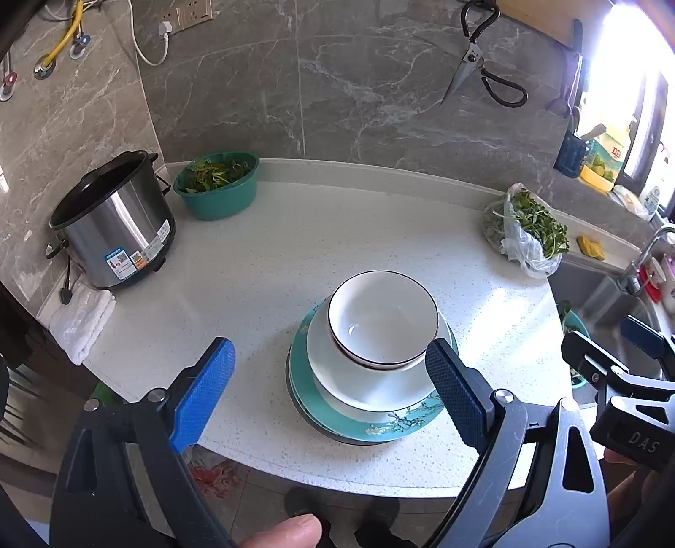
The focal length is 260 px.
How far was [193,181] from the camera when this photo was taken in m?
0.48

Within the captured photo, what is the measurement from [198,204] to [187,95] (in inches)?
12.16

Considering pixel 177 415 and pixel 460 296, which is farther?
pixel 460 296

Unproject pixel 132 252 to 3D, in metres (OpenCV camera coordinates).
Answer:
(-0.334, -0.031, 0.350)

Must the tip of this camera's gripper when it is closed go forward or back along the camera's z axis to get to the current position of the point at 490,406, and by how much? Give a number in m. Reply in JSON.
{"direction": "back", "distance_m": 0.068}

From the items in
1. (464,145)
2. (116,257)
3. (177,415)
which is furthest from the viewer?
(464,145)

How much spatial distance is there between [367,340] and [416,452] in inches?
6.13

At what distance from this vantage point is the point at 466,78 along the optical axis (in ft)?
1.10

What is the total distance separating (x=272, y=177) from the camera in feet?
1.98

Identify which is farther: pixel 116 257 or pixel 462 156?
pixel 462 156

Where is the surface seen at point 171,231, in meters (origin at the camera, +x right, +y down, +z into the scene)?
(-0.310, -0.077, 0.440)

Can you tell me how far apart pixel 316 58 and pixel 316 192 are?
0.30m

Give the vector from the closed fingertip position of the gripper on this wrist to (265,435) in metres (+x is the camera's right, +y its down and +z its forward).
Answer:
(-0.075, 0.160, 0.127)

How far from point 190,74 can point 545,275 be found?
34.96 inches

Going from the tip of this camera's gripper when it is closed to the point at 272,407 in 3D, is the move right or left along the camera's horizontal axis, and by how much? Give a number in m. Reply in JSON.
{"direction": "left", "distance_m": 0.068}

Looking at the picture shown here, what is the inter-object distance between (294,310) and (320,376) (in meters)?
0.15

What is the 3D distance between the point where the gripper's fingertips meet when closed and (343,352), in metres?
0.11

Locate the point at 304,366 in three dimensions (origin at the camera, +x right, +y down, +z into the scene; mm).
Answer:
(-27, 107, 277)

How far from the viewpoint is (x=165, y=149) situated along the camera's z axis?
594 mm

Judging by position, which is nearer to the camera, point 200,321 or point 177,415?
point 177,415

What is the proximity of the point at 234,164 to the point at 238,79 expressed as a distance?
20.1 cm

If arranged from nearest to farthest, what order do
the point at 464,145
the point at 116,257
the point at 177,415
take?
the point at 177,415, the point at 116,257, the point at 464,145

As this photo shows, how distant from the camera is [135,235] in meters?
0.35

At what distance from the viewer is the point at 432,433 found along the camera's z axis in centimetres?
25.2

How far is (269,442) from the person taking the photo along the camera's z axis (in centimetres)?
25.2

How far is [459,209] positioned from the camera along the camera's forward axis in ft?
1.75

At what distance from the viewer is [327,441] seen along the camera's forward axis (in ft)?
0.83
